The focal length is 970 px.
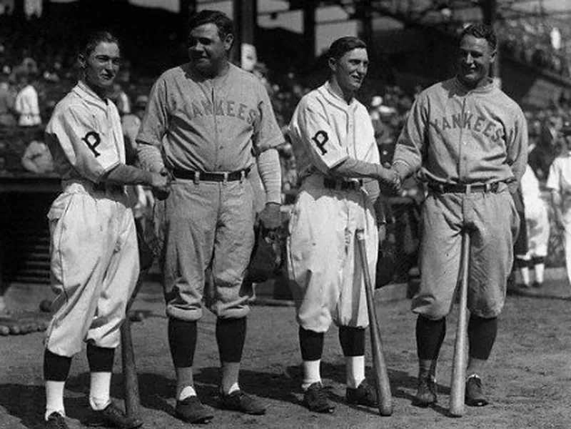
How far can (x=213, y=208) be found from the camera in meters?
5.21

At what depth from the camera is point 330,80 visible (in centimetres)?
562

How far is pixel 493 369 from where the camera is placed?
22.0ft

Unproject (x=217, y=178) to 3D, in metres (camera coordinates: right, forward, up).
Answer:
(-0.37, 5.23, 0.19)

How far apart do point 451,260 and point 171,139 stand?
5.62 feet

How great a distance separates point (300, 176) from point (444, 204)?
2.76 feet

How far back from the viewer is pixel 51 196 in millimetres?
10789

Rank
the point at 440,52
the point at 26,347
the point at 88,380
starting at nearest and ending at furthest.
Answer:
the point at 88,380 < the point at 26,347 < the point at 440,52

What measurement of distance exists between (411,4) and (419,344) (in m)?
28.5

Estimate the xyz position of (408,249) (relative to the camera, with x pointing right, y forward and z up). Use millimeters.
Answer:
(802, 6324, -230)

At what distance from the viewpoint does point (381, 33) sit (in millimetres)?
34719

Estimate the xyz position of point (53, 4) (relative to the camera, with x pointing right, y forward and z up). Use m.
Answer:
(-6.54, 27.42, 5.92)

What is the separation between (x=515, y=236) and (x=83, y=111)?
104 inches

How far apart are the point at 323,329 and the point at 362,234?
583mm

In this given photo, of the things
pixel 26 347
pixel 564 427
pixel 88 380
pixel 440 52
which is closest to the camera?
pixel 564 427

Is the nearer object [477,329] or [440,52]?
[477,329]

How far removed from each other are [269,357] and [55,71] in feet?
48.6

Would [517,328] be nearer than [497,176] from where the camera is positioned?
No

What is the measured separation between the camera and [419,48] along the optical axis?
112ft

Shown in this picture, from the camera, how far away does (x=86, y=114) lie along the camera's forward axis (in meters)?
4.85

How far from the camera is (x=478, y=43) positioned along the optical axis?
543 cm

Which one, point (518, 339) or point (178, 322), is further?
point (518, 339)

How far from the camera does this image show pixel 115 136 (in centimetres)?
502
